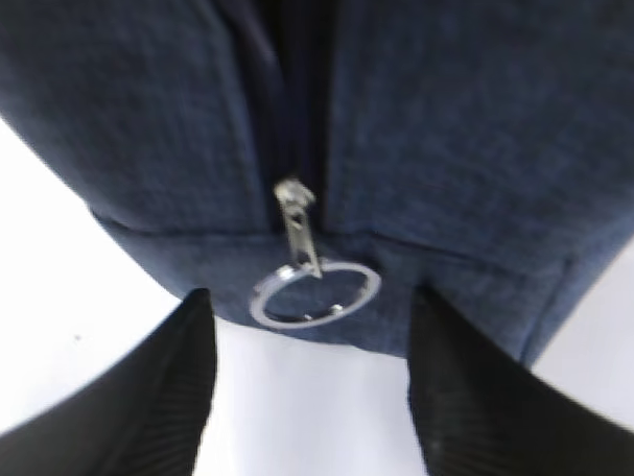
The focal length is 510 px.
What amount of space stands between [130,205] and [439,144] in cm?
6.2

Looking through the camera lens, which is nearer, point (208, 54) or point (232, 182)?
point (208, 54)

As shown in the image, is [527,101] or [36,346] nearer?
[527,101]

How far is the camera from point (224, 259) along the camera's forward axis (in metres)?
0.119

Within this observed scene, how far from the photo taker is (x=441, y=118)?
0.068 m

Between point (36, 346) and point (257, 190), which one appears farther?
point (36, 346)

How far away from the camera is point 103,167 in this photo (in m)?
0.090

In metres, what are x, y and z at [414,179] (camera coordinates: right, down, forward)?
(0.015, -0.009, 0.081)

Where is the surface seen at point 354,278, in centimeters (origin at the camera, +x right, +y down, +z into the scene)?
(0.9, 0.9, 12.0)

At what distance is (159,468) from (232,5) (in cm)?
7.0

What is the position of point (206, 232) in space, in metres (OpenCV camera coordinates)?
(-0.024, -0.001, 0.110)

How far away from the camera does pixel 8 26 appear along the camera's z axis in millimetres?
66

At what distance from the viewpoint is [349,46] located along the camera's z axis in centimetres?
6.0

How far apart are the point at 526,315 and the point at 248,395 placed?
9.8 centimetres

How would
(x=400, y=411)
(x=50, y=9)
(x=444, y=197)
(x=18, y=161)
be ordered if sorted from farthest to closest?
(x=18, y=161)
(x=400, y=411)
(x=444, y=197)
(x=50, y=9)

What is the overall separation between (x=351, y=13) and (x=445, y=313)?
2.55 inches

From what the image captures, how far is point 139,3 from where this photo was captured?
6.1 centimetres

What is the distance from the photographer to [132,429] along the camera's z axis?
0.071 m

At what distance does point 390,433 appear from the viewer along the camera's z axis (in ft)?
0.544

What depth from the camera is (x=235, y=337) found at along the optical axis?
184mm

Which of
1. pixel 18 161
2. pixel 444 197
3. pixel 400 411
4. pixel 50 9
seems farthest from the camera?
pixel 18 161
